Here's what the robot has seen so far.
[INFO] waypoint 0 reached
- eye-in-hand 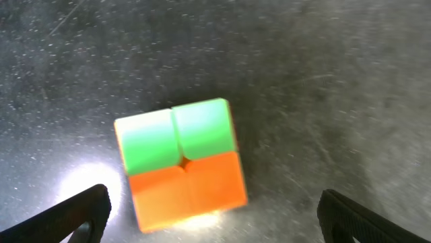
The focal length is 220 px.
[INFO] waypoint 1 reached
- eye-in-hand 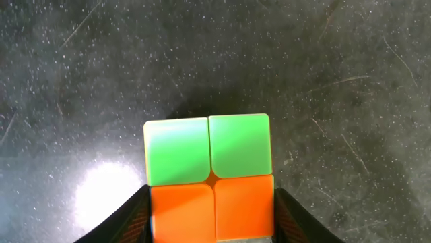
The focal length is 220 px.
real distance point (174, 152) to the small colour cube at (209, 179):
0.7 inches
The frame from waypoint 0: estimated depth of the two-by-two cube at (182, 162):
3.9 inches
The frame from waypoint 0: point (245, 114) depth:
6.2 inches
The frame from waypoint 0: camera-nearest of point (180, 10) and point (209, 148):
point (209, 148)
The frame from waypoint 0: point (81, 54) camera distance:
5.6 inches
